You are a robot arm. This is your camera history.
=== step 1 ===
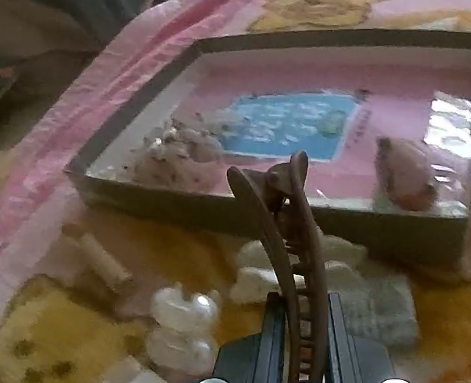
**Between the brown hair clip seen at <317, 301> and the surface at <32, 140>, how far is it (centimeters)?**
49 cm

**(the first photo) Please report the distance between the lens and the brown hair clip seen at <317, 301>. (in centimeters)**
10 cm

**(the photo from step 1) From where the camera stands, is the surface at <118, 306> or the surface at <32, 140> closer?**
the surface at <118, 306>

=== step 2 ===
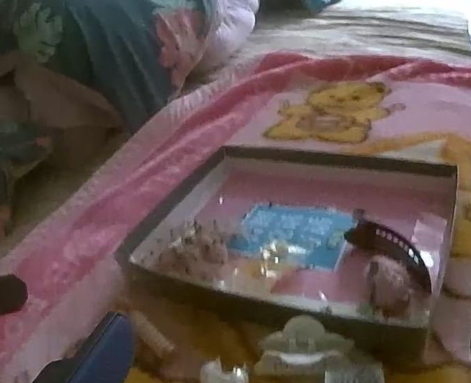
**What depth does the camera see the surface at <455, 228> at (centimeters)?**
39 cm

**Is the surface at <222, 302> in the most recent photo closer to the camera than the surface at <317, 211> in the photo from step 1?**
no

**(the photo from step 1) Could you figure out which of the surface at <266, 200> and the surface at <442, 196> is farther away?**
the surface at <442, 196>

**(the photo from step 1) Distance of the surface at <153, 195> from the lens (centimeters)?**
28 cm

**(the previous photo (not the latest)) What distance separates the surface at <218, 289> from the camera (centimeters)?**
24 cm

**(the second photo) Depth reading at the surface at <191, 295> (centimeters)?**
37 cm

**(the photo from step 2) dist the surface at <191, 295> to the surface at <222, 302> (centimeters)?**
4 cm

